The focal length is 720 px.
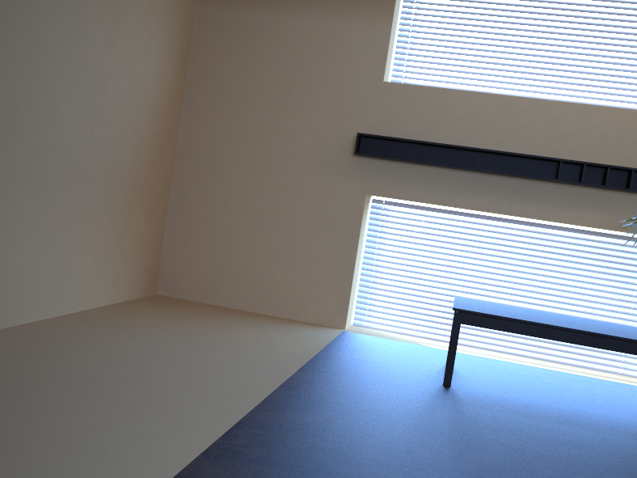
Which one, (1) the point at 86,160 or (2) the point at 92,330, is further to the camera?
(1) the point at 86,160

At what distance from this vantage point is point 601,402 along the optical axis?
5736 mm

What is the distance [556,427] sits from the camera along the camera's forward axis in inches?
188

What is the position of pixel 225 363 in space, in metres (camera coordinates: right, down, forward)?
(-0.67, 0.89, 5.12)

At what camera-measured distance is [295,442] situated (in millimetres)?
3691

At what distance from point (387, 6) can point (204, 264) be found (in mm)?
3247

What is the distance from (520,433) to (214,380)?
6.44 feet

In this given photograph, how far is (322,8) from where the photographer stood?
24.0ft

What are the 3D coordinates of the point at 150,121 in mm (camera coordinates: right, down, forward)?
(-1631, -1139, 6951)

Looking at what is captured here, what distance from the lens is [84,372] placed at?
172 inches

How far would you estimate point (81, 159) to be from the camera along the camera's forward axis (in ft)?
19.1

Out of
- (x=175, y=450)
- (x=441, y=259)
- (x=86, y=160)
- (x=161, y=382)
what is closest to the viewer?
(x=175, y=450)

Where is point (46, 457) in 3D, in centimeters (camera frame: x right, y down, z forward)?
(-115, 92, 302)

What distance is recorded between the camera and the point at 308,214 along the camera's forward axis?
24.2 feet

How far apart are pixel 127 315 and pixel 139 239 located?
1026 mm

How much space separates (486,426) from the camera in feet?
14.8

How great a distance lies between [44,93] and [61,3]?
67cm

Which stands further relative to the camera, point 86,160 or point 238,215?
point 238,215

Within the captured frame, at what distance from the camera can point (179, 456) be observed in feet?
10.7

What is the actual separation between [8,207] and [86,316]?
1.35 metres

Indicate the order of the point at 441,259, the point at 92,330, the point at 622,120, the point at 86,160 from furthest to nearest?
the point at 441,259 > the point at 622,120 > the point at 86,160 > the point at 92,330

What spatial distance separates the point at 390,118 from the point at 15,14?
12.1 ft

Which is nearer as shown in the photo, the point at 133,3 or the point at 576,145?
the point at 133,3
